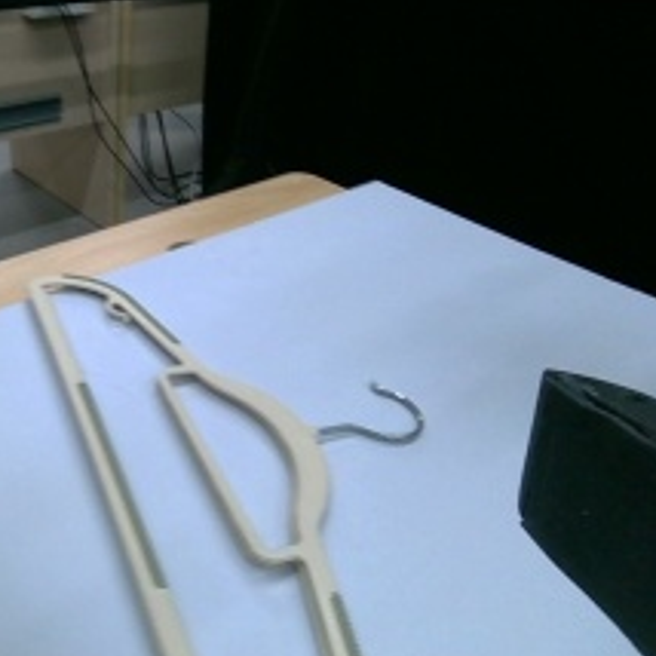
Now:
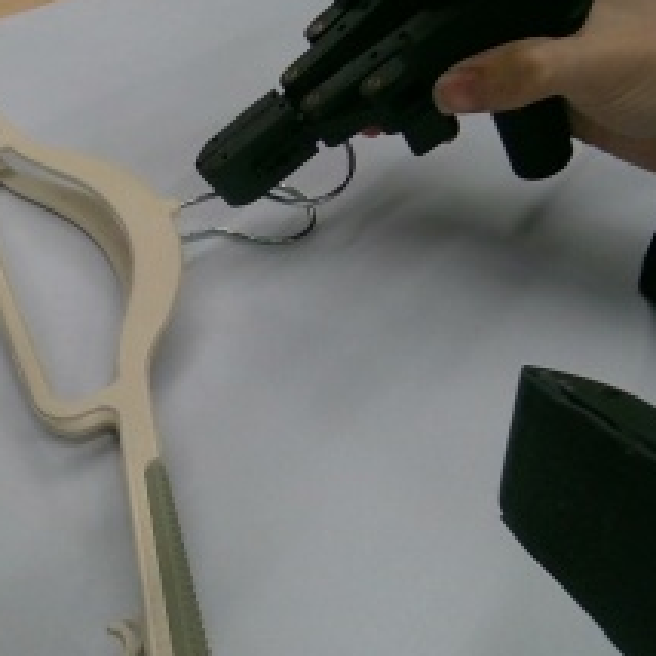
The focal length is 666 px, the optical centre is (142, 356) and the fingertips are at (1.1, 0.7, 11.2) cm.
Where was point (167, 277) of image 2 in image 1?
[320, 475]
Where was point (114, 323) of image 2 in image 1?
[289, 498]
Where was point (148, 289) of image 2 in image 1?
[309, 483]
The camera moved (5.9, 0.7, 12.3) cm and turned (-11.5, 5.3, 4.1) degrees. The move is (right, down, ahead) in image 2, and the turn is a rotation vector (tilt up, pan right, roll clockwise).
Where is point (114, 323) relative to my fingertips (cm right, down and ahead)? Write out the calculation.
Match in image 1: (289, 498)
Lens distortion: small
With the camera's turn undone = (289, 498) rotated by (11.5, -5.3, -4.1) degrees = (228, 353)
Parallax in x = 228 - 114 = 114 px
Pixels from centre = 228 - 142 = 86 px
Depth = (focal length * move right - pixels from centre * move ahead) / parallax = (666 * 5.9 - 86 * 12.3) / 114 = (3929.4 - 1057.8) / 114 = 2871.6 / 114 = 25.2 cm
Right of the camera = (x - centre x) * depth / focal length = (114 - 142) * 25.2 / 666 = -1.1 cm
Down from the camera = (y - centre y) * depth / focal length = (323 - 356) * 25.2 / 666 = -1.2 cm
From the fingertips = (right, down, depth) - fingertips = (-1.1, -1.2, 25.2) - (1.1, 0.7, 11.2) = (-2.2, -1.9, 14.0) cm
Between the fingers? no
